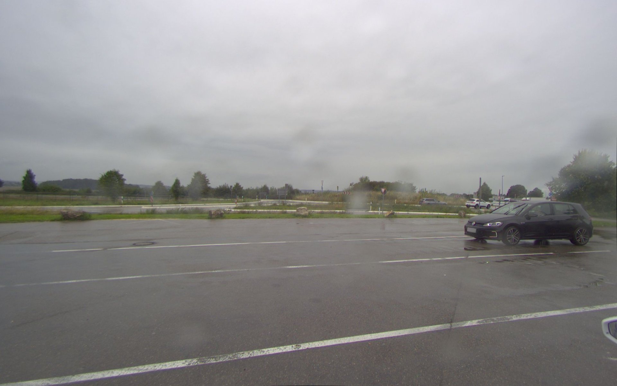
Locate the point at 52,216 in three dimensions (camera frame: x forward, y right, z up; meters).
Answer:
(14.94, -12.19, -0.94)

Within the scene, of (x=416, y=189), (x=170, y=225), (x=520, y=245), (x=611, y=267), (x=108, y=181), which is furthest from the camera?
(x=416, y=189)

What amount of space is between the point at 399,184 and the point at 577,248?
68041mm

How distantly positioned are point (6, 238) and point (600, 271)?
1583 centimetres

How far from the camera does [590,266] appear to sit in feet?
23.2

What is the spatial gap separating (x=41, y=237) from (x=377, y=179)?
71003mm

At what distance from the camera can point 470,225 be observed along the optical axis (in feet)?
38.0

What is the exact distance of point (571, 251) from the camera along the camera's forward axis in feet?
29.4

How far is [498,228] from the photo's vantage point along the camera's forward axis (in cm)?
1062

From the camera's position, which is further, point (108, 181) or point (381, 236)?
point (108, 181)

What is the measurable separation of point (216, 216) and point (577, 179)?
26941 mm

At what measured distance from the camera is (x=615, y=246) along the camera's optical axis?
10007 mm

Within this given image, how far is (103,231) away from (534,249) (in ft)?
46.0

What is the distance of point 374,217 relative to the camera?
19.0 metres

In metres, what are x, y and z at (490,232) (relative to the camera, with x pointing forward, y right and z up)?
(10.71, 6.09, -1.19)

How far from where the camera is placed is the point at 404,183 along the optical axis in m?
76.0

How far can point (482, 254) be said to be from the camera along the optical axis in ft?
26.7

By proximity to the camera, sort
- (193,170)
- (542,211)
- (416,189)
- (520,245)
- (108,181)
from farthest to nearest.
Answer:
(416,189) > (193,170) > (108,181) > (542,211) > (520,245)

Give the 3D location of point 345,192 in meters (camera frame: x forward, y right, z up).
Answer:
(61.17, 6.76, 0.47)

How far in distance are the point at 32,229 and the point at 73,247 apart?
14.8ft

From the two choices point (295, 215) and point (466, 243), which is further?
point (295, 215)

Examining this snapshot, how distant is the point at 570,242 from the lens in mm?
10726

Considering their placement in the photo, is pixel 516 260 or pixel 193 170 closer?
pixel 516 260
